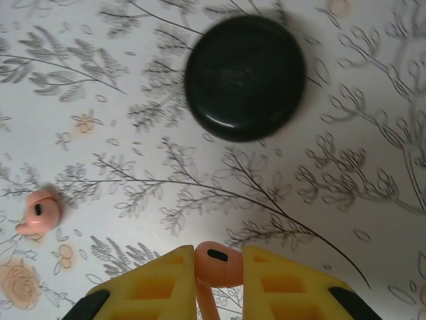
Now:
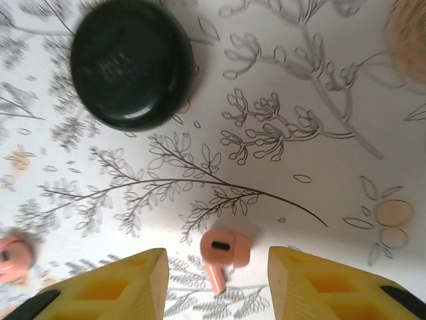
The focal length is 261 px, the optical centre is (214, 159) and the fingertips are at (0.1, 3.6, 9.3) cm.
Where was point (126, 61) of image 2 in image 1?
[250, 76]
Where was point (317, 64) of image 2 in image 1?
[413, 137]
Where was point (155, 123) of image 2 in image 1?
[241, 137]
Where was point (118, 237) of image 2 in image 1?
[155, 228]
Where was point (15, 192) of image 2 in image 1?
[68, 151]
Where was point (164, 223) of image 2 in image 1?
[208, 231]
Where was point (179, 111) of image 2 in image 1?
[267, 135]
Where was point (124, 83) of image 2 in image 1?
[240, 94]
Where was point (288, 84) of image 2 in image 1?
[380, 146]
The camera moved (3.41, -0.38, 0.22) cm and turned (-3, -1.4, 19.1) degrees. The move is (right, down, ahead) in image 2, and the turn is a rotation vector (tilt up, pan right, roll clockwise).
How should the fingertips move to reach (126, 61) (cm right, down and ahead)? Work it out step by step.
In image 1: (250, 76)
Lens distortion: small
With the camera's turn undone = (250, 76) rotated by (3, 1.4, -19.1) degrees = (225, 52)
Parallax in x = 225 − 126 = 99 px
Pixels from centre = 225 − 214 = 11 px
Depth = (focal length × move right − pixels from centre × move ahead) ÷ parallax = (261 × 3.41 − 11 × 0.22) ÷ 99 = (890.01 − 2.42) ÷ 99 = 887.59 ÷ 99 = 9.0 cm
Right of the camera = (x − centre x) × depth ÷ focal length = (126 − 214) × 9.0 ÷ 261 = -3.0 cm
Down from the camera = (y − centre y) × depth ÷ focal length = (61 − 159) × 9.0 ÷ 261 = -3.4 cm
From the fingertips = (right, down, depth) − fingertips = (-3.0, -3.4, 9.0) − (0.1, 3.6, 9.3) = (-3.1, -7.0, -0.3) cm
Is that point where the fingertips would close? no
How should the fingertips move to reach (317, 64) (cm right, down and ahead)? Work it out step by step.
In image 1: (413, 137)
Lens distortion: small
With the camera's turn undone = (413, 137) rotated by (3, 1.4, -19.1) degrees = (405, 56)
Parallax in x = 405 − 317 = 88 px
Pixels from centre = 405 − 214 = 191 px
Depth = (focal length × move right − pixels from centre × move ahead) ÷ parallax = (261 × 3.41 − 191 × 0.22) ÷ 88 = (890.01 − 42.02) ÷ 88 = 847.99 ÷ 88 = 9.6 cm
Right of the camera = (x − centre x) × depth ÷ focal length = (317 − 214) × 9.6 ÷ 261 = 3.8 cm
Down from the camera = (y − centre y) × depth ÷ focal length = (64 − 159) × 9.6 ÷ 261 = -3.5 cm
From the fingertips = (right, down, depth) − fingertips = (3.8, -3.5, 9.6) − (0.1, 3.6, 9.3) = (3.7, -7.1, 0.3) cm
Is that point where the fingertips would close? no
